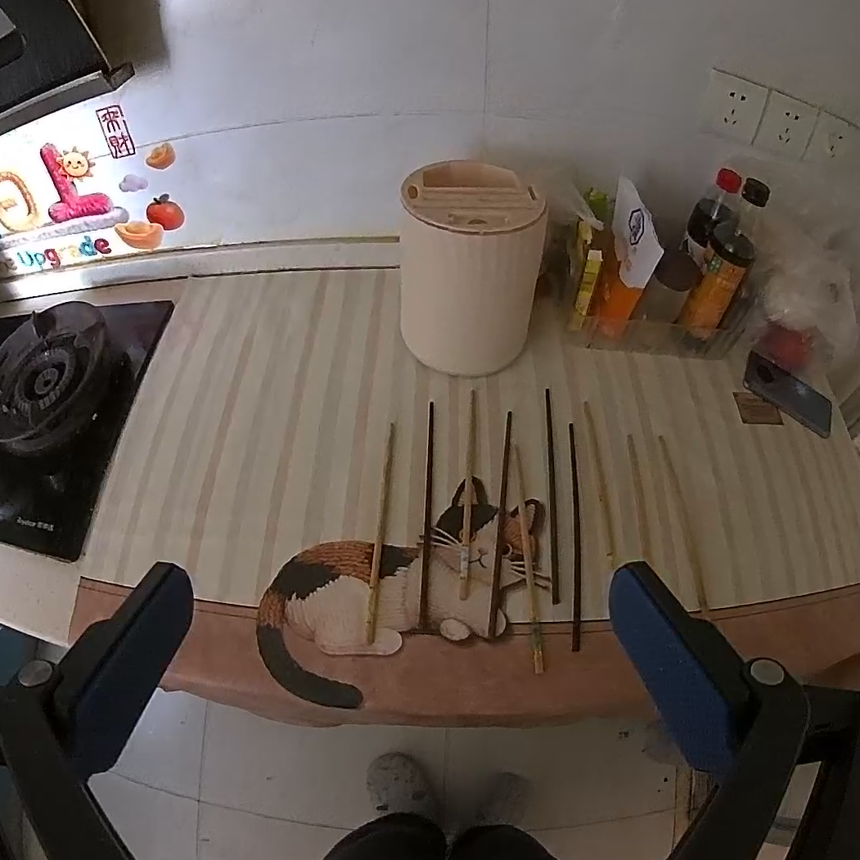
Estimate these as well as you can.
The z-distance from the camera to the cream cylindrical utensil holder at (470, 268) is 46.1 centimeters.
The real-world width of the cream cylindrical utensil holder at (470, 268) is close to 14.7 centimeters.
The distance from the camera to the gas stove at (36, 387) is 60.1 centimeters.
